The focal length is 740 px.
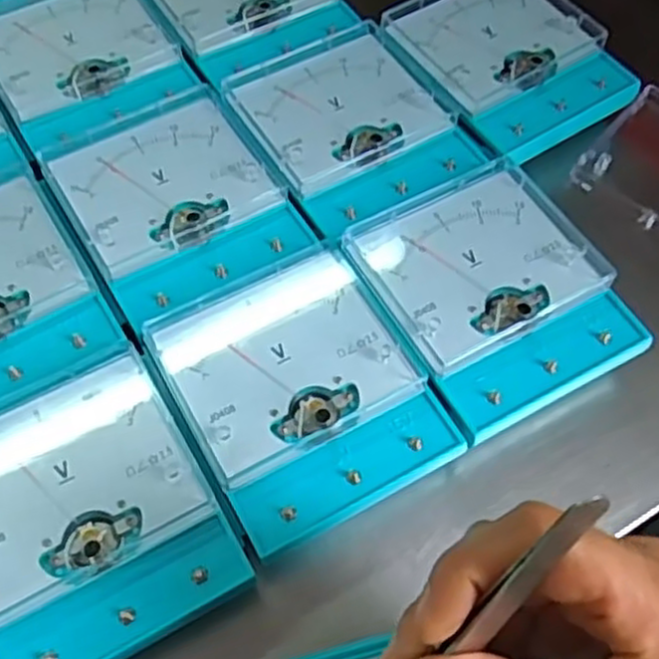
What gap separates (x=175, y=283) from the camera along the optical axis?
13.50 inches

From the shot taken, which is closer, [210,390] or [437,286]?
[210,390]

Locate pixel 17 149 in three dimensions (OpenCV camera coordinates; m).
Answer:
(-0.159, -0.091, 0.377)

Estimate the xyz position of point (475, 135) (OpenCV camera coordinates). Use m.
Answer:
(0.076, -0.101, 0.396)

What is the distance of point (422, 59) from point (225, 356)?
207mm

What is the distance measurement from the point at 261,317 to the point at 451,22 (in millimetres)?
218

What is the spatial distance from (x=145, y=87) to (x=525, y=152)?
204 millimetres

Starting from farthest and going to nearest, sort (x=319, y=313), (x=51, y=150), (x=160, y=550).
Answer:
(x=51, y=150), (x=319, y=313), (x=160, y=550)

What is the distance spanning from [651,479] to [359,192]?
193 mm

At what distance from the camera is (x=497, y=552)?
180 mm

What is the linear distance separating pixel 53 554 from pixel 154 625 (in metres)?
0.047

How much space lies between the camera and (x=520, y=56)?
0.417 metres

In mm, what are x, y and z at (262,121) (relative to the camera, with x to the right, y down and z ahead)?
(-35, -107, 389)

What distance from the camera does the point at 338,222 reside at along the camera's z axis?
364 millimetres

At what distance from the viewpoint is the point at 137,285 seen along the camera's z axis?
0.340m

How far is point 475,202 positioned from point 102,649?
0.258 m

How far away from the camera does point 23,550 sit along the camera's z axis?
278 millimetres

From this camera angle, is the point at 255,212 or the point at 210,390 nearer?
the point at 210,390

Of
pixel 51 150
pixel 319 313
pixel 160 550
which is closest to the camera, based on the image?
pixel 160 550

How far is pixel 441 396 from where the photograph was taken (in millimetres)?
321

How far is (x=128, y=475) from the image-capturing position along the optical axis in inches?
11.59

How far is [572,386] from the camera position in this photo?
0.328 meters
